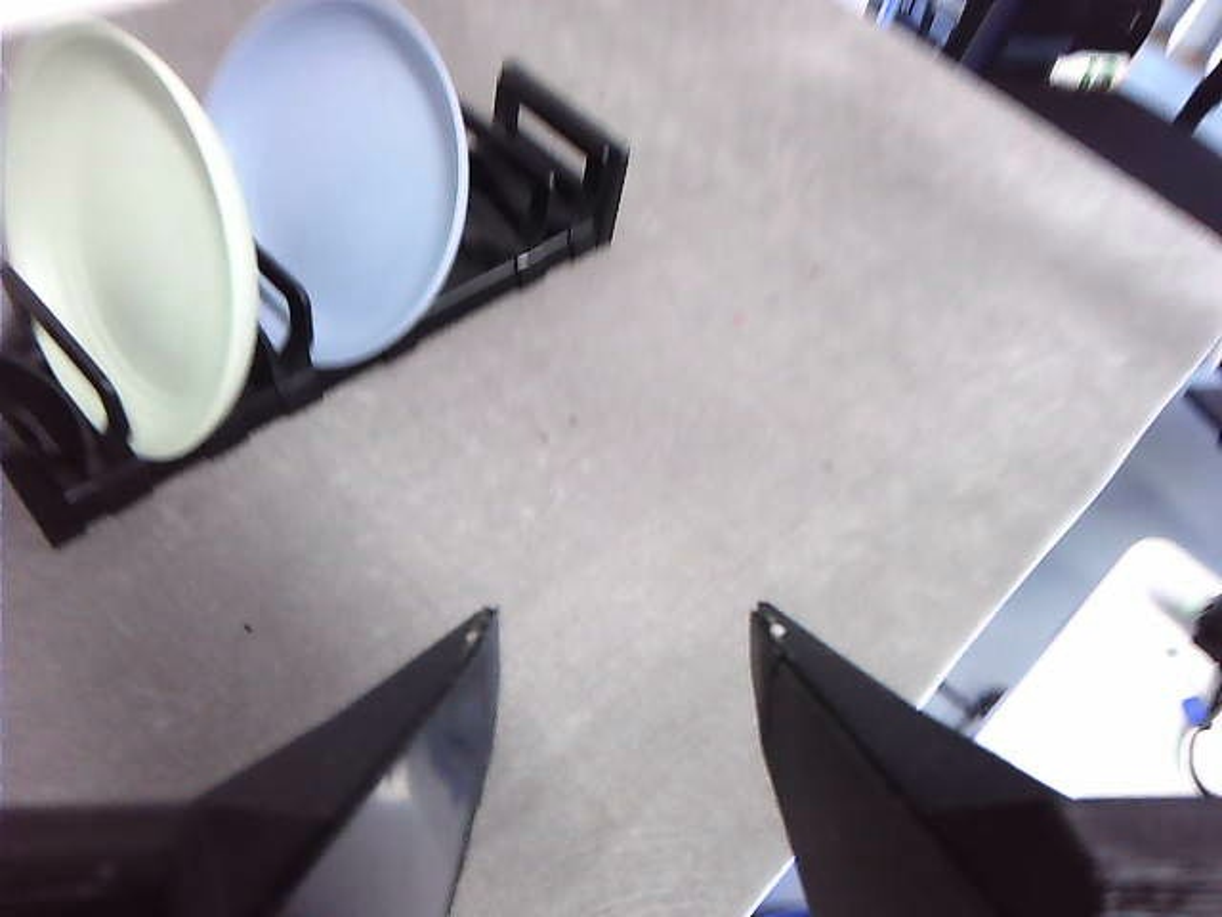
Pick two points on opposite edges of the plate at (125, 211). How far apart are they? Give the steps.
Actual span: about 19.7 cm
Opposite edges: (21, 56), (239, 390)
Span in pixels = sqrt((239 - 21)^2 + (390 - 56)^2) = 399 px
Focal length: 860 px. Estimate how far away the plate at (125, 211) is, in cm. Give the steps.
Depth = focal length * actual span / span in pixels = 860 * 19.7 / 399 = 42.5 cm
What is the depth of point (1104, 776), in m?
0.47
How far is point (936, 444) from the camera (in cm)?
58.0
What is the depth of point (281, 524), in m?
0.46
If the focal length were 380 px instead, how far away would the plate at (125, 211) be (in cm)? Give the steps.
Depth = focal length * actual span / span in pixels = 380 * 19.7 / 399 = 18.8 cm
